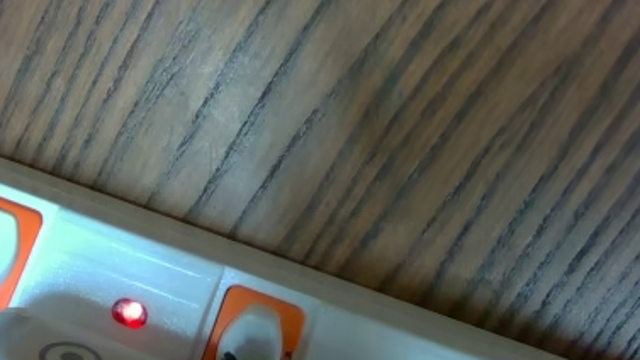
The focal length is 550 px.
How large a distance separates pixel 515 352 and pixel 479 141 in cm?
4.3

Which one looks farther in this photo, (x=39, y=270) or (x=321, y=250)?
(x=321, y=250)

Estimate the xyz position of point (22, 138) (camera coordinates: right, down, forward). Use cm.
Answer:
(-7.0, -1.0, 12.3)

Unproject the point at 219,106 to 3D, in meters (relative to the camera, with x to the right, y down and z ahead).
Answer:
(-0.022, -0.016, 0.120)

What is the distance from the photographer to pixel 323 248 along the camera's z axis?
0.123m

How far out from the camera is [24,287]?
10.1 centimetres

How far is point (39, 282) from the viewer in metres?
0.102

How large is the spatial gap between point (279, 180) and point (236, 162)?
0.010m

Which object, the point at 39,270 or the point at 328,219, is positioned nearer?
the point at 39,270

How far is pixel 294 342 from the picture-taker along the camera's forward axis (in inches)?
4.07

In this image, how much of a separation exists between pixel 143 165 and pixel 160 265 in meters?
0.029

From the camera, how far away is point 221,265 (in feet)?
0.344

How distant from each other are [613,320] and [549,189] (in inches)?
1.24

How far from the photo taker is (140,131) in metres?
0.122

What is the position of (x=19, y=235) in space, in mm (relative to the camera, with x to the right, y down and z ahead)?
(-59, 11, 102)

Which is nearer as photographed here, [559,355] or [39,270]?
[39,270]

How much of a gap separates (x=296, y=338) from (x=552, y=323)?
0.188ft

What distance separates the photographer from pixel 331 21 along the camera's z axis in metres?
0.117

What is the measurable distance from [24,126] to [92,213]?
3.4 cm

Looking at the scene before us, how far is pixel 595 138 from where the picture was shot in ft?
0.386

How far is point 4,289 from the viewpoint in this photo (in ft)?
0.331
